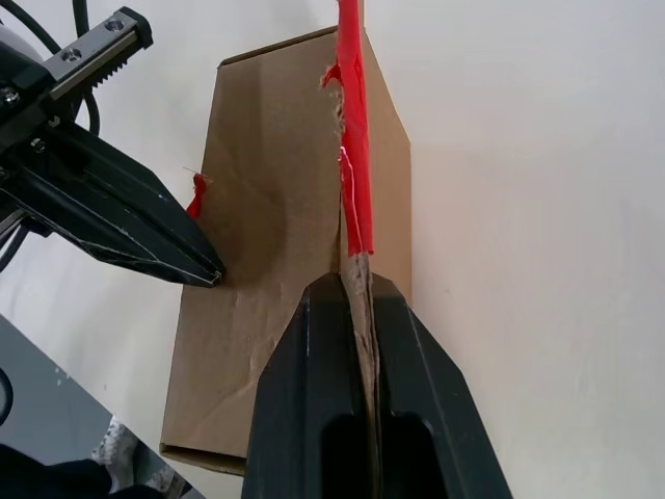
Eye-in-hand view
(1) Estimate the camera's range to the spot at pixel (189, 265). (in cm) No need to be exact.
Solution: 12
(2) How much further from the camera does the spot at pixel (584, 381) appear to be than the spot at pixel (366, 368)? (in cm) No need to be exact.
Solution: 9
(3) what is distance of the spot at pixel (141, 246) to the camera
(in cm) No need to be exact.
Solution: 12
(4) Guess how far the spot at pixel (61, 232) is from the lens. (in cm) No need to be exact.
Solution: 13
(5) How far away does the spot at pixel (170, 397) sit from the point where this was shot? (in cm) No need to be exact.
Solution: 12
